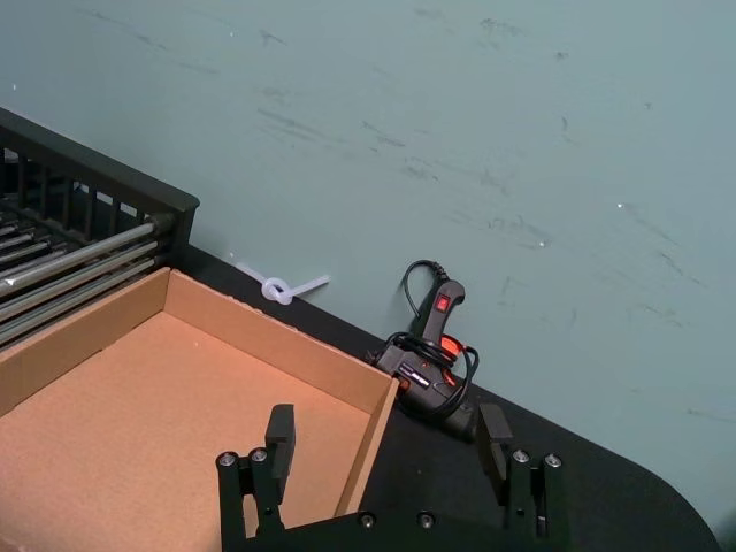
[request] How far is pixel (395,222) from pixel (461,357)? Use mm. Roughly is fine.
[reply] 134 mm.
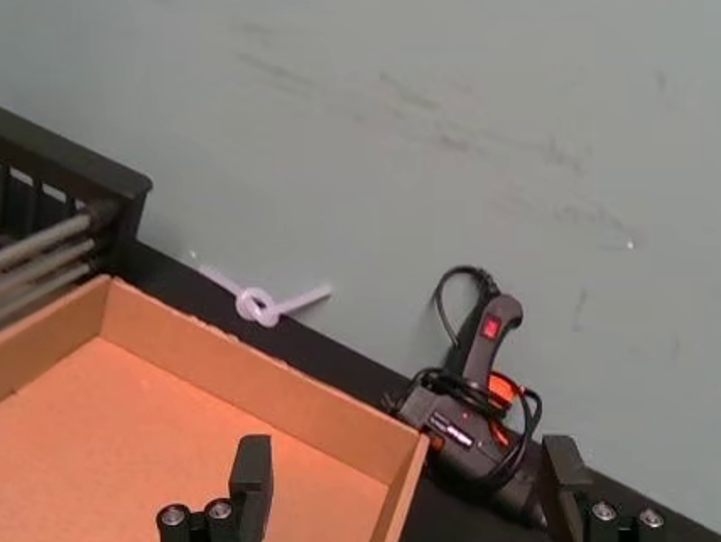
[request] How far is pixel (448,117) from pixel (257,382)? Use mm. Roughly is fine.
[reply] 189 mm.
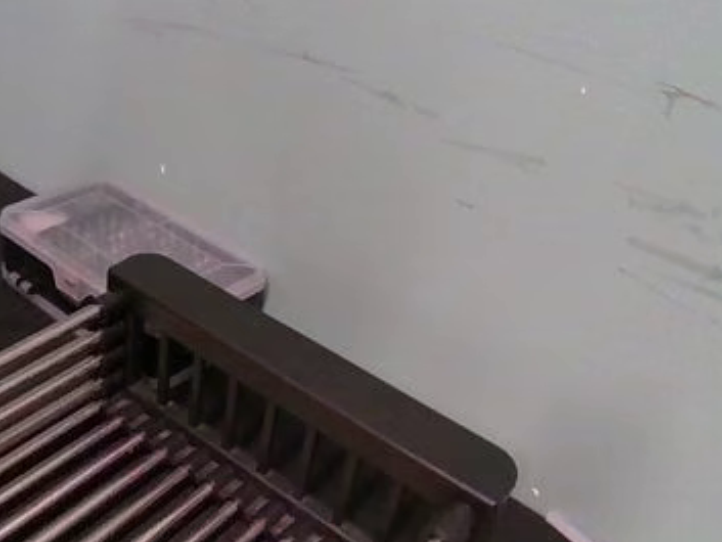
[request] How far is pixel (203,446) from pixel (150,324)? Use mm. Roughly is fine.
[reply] 68 mm.
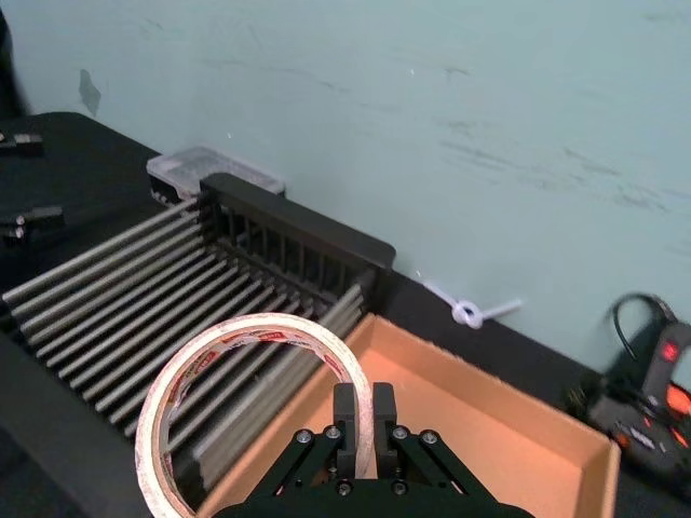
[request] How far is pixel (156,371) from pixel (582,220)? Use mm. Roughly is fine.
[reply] 362 mm.
